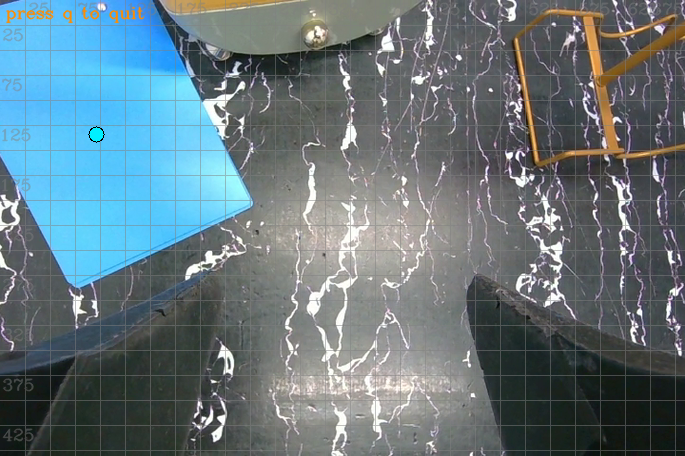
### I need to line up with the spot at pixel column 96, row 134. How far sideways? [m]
left by 0.21

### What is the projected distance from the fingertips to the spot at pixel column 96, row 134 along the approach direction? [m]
0.20

